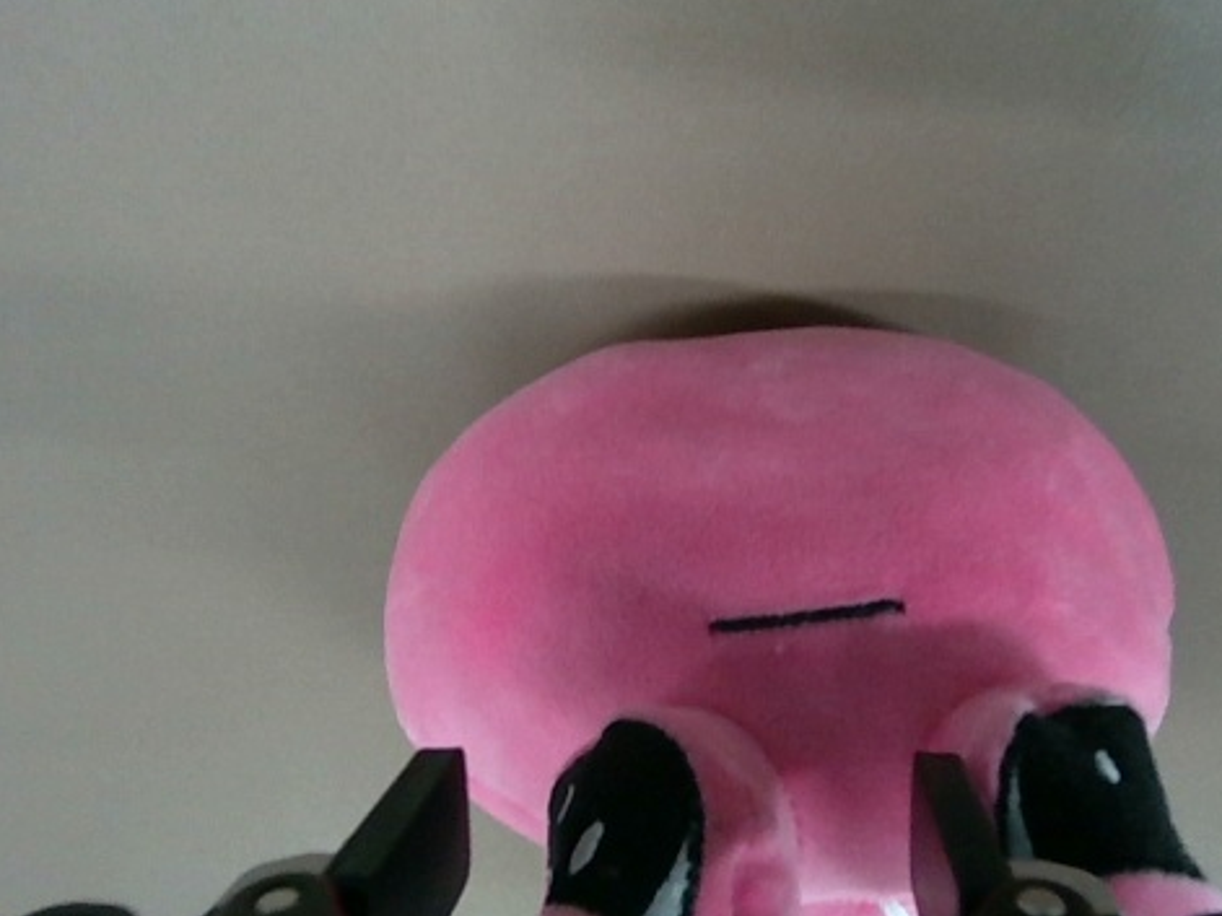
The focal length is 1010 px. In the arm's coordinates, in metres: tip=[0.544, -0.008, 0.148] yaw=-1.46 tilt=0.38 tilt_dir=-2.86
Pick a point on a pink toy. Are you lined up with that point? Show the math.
Pink toy: at (709, 579)
Where the gripper would land: (687, 829)
Error right in the picture ≈ 0.006 m
Error up in the picture ≈ 0.027 m
Picture right, in the arm's axes = (cos(yaw), sin(yaw)) = (cos(-1.46), sin(-1.46)) = (0.111, -0.994)
Picture up, in the arm's axes = (-sin(yaw), cos(yaw)) = (0.994, 0.111)
Move = error right × picture right + error up × picture up = 0.006 × (0.111, -0.994) + 0.027 × (0.994, 0.111) = (0.028, -0.003) m
Goal = tip + move = (0.544, -0.008) + (0.028, -0.003) = (0.572, -0.011) m
Distance to move = √(0.028² + (-0.003)²) = 0.028 m
Lined up (within 0.02 m)? 0.028 ≥ 0.02, so no
